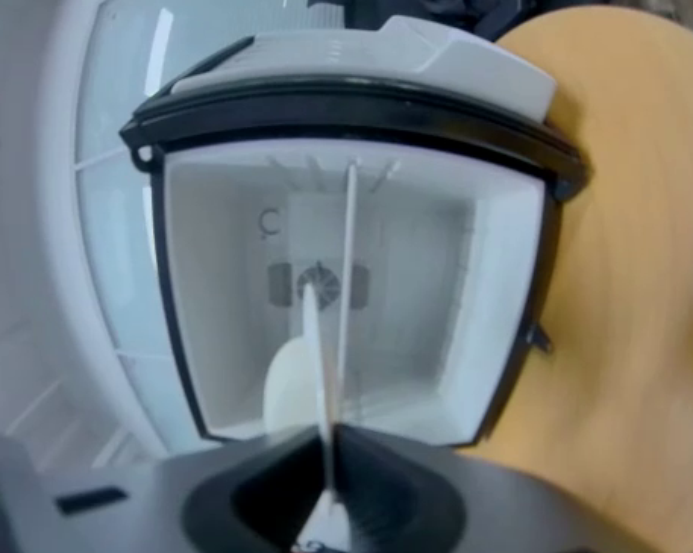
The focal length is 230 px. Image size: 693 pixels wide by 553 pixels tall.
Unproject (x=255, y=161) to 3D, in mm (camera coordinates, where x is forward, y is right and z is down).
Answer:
(212, -89, -119)

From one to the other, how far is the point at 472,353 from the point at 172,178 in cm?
44.8

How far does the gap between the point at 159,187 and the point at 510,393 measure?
1.693ft

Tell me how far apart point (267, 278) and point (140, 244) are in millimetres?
922

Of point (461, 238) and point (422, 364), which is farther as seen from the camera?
point (422, 364)

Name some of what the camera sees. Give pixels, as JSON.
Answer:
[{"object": "plate", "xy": [291, 388]}]

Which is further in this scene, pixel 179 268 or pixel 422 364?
pixel 422 364

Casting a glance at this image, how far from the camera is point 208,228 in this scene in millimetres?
269

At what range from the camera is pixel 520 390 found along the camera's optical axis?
254 millimetres

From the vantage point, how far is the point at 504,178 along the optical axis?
0.21 metres

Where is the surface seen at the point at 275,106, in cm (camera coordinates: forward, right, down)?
(15.7, -5.2, -13.4)

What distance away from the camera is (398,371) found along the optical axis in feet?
1.45

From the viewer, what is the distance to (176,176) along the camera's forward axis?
19.8 centimetres

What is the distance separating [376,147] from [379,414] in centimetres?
36.1

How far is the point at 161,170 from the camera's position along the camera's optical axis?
189 mm

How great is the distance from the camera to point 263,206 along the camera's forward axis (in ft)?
1.28

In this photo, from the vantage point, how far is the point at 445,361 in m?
0.39

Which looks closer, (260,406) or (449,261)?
(260,406)
